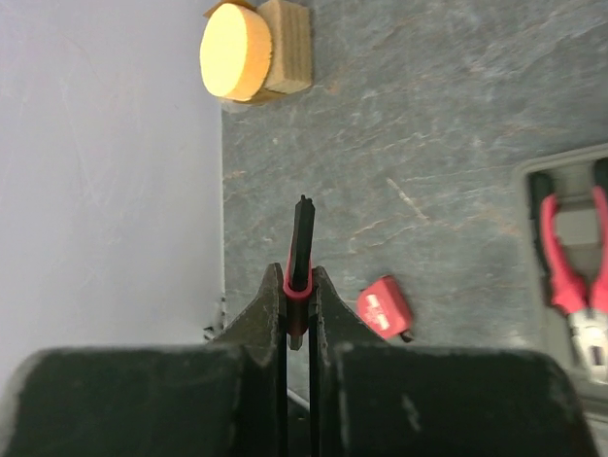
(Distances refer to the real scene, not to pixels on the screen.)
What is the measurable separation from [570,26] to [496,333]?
0.256 meters

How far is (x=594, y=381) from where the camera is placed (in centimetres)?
28.1

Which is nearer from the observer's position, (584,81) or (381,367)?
(381,367)

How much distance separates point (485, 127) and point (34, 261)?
62.2 cm

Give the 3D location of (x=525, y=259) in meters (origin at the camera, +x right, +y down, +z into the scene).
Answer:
(0.189, 0.026, 0.321)

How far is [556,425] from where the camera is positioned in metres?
0.031

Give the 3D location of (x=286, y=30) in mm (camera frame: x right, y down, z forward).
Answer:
(-21, -235, 450)

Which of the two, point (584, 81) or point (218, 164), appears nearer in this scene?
point (584, 81)

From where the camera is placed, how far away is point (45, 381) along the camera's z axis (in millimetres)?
33

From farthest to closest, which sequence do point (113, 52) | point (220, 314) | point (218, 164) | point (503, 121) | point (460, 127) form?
point (220, 314) → point (218, 164) → point (113, 52) → point (460, 127) → point (503, 121)

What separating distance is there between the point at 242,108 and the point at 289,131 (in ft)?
0.395

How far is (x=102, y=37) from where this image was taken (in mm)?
575

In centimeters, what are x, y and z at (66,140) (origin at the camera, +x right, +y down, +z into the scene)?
(-35.6, -13.2, 56.5)

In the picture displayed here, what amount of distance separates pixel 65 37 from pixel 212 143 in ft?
0.869

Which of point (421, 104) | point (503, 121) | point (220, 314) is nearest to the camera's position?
point (503, 121)

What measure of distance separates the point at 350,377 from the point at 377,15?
44.6 cm

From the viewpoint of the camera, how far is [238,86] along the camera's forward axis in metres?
0.457

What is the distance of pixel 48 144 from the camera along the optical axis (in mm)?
551

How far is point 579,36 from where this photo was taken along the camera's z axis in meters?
0.279

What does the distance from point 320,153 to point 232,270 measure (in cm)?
29.5

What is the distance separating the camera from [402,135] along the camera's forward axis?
1.301 feet

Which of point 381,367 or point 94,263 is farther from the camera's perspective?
point 94,263

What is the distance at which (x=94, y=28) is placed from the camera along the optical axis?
0.566 m
